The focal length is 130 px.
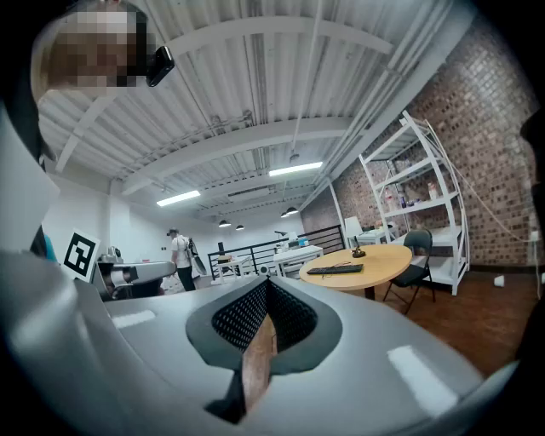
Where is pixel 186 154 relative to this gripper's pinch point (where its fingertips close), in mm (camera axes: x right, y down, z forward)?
(-1464, -1074, 1800)

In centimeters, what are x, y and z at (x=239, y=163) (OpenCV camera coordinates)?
(-75.9, -121.4, 297.6)

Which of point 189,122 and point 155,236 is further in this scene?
point 155,236

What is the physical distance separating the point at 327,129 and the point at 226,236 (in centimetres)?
504.2

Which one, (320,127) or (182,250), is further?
(182,250)

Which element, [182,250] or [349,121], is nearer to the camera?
[349,121]

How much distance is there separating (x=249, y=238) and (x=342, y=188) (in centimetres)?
393.6

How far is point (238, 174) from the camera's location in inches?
137.65

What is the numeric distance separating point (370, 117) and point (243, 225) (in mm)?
5146

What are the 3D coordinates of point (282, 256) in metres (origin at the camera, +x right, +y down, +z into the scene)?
(0.196, 0.753, 2.120)

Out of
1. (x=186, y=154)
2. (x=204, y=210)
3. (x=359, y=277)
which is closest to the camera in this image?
(x=359, y=277)

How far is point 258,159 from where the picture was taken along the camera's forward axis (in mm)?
3022

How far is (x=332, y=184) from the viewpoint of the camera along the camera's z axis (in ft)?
12.777

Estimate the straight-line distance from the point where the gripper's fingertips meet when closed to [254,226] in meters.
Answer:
5.276

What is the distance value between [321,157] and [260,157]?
6.122 ft

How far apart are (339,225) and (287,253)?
90.07 inches

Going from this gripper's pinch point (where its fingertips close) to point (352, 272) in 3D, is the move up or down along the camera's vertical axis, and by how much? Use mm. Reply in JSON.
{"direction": "down", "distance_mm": 387}

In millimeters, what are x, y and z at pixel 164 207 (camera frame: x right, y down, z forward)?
(-3514, -177, 3548)

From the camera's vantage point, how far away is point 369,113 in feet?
4.724

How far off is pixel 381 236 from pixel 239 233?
475.3 cm

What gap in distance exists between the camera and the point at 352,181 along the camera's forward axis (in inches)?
115.02

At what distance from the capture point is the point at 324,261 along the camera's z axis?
1269mm

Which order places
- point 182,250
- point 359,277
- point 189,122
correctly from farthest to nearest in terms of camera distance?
point 182,250 > point 189,122 > point 359,277

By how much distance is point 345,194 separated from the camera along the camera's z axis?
333.8cm

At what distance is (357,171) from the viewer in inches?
104.02

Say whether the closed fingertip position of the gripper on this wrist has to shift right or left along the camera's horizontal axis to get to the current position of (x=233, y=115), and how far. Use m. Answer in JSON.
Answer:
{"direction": "left", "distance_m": 0.572}

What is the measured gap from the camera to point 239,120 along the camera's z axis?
5.824 ft
